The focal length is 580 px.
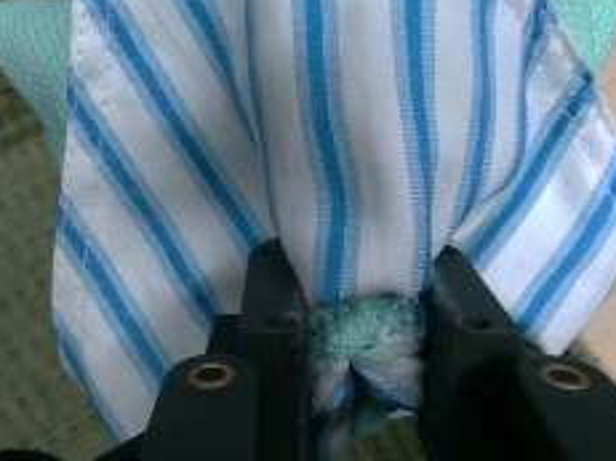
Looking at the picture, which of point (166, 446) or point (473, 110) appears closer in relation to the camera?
point (166, 446)

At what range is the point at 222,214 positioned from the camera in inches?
4.26

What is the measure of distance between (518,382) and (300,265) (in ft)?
0.118

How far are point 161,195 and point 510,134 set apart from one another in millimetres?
61

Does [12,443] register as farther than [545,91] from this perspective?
Yes

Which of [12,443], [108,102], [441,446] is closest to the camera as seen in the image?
[441,446]

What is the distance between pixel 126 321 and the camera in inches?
4.27

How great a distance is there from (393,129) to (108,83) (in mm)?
51

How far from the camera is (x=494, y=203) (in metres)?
0.102

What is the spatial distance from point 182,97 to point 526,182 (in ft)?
0.202

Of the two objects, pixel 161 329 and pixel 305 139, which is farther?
pixel 161 329

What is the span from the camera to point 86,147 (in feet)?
0.334

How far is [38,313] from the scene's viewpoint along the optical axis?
29.1cm

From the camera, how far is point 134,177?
10.4 centimetres

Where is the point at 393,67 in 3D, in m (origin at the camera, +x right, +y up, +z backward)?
(0.012, 0.023, -0.082)

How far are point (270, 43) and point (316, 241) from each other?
0.029 metres

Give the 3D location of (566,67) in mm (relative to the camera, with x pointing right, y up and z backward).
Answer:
(42, 27, -96)

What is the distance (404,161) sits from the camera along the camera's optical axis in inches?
3.32

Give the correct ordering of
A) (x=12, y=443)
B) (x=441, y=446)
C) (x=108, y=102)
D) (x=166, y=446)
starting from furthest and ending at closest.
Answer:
(x=12, y=443), (x=108, y=102), (x=441, y=446), (x=166, y=446)

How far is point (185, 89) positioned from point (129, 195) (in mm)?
22

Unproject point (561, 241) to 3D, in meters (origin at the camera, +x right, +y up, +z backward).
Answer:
(0.044, -0.002, -0.101)

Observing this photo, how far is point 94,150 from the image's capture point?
10.2cm

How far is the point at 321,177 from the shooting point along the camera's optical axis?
8.6 centimetres
